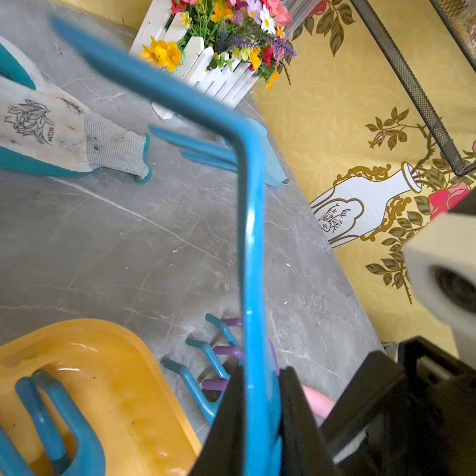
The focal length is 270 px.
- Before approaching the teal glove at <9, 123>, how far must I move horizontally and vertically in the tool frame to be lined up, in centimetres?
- left: 21.5 cm / up: 6.2 cm
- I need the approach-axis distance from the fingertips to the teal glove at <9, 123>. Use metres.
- 0.181 m
